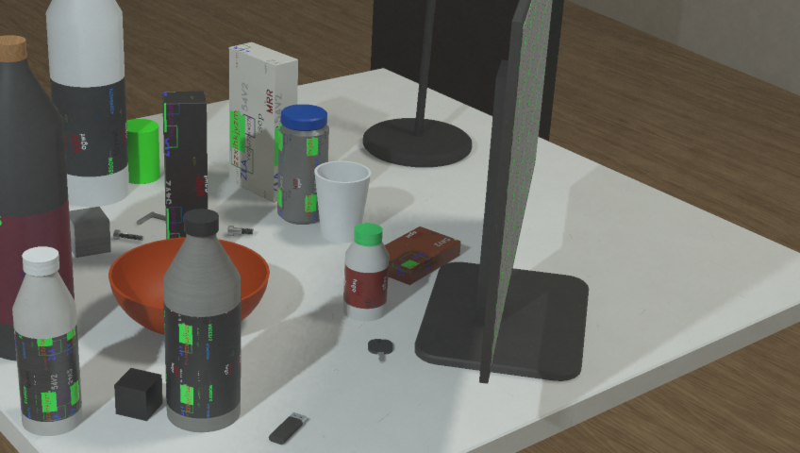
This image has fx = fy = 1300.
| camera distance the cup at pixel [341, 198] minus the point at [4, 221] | 0.3m |
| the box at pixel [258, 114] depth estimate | 1.6m |
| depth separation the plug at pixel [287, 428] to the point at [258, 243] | 0.4m |
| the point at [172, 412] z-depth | 1.2m |
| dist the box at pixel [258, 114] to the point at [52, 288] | 0.5m |
